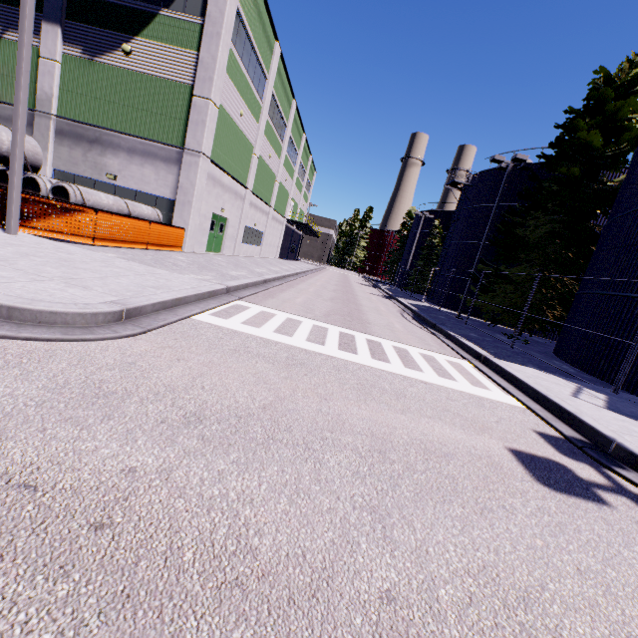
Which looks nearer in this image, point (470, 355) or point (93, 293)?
point (93, 293)

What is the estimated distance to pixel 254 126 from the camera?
886 inches

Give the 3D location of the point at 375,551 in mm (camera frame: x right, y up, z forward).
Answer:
(363, -1502, 2059)

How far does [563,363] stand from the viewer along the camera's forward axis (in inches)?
495

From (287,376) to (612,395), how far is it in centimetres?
848

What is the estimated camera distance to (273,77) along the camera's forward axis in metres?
23.0

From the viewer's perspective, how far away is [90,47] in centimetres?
1584

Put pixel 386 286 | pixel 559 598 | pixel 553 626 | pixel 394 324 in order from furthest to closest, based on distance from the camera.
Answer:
1. pixel 386 286
2. pixel 394 324
3. pixel 559 598
4. pixel 553 626

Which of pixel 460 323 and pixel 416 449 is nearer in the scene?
pixel 416 449

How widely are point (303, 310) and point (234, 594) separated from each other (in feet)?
27.9

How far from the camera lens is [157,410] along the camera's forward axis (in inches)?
116

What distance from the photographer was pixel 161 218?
16.5 m

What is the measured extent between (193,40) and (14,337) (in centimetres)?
1835

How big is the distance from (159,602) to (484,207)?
1224 inches

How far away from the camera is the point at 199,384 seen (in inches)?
143

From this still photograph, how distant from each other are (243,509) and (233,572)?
42cm

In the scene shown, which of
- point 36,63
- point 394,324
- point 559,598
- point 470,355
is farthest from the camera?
point 36,63

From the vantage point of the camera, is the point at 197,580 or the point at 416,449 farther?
the point at 416,449

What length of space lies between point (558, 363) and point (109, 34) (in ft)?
82.8

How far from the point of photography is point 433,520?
2.46m

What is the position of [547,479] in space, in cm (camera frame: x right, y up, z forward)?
(253, -178, 353)

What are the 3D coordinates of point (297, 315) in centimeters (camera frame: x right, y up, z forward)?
(-61, 10, 902)

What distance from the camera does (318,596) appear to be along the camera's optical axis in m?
1.70
